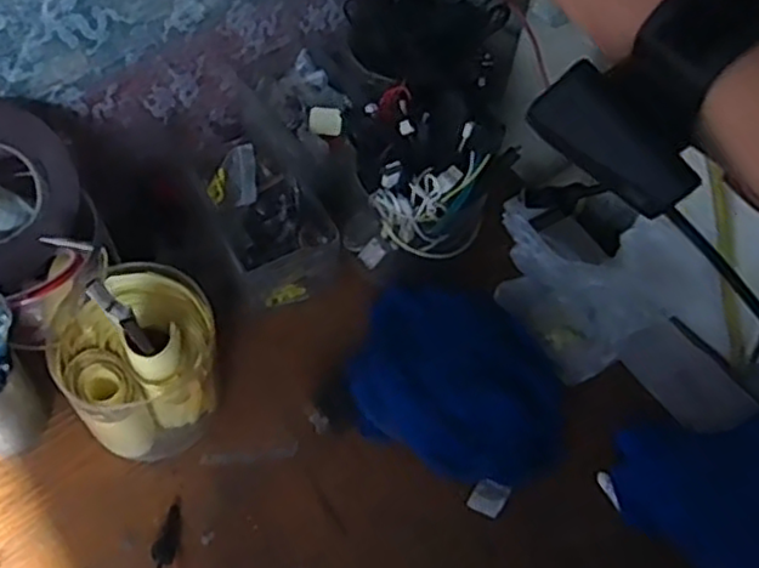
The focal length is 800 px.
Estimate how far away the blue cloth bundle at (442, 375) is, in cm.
66.9
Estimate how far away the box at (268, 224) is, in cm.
73.1
